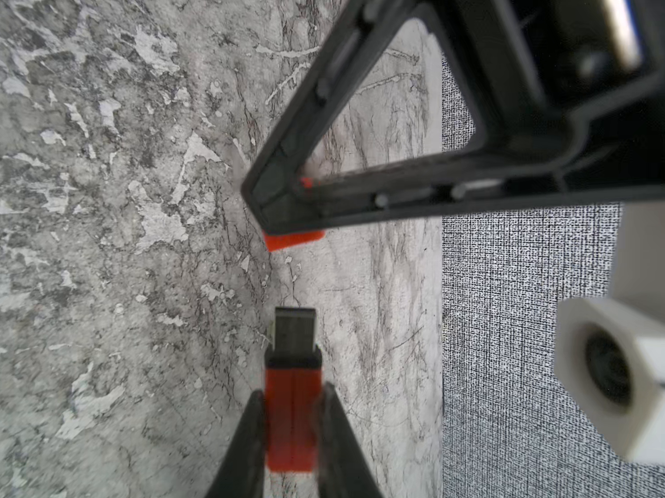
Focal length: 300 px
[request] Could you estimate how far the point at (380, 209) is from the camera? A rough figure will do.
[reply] I'd say 7 cm.
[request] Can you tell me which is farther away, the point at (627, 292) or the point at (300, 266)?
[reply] That would be the point at (300, 266).
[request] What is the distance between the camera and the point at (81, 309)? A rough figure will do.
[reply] Depth: 16 cm.
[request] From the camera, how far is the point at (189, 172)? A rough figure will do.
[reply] About 20 cm.
